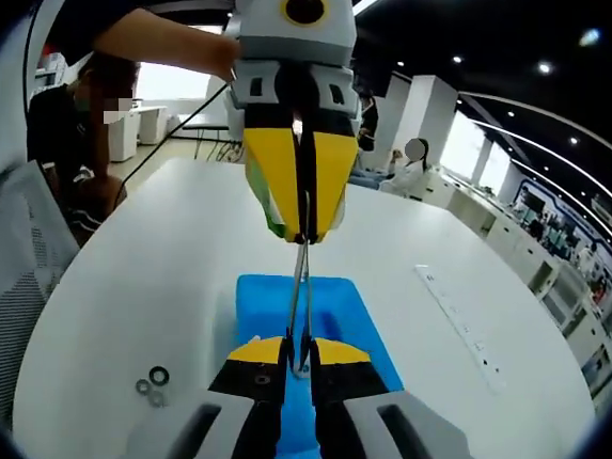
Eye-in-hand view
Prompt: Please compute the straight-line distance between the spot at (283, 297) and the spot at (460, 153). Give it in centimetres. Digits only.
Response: 563.6

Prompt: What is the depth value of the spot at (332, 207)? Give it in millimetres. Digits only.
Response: 85

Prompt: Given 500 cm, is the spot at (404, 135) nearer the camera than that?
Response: yes

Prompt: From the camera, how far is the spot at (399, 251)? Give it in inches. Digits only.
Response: 17.6

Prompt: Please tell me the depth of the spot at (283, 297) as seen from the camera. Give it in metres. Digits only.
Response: 0.226

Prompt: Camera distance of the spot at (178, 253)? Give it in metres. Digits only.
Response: 0.272

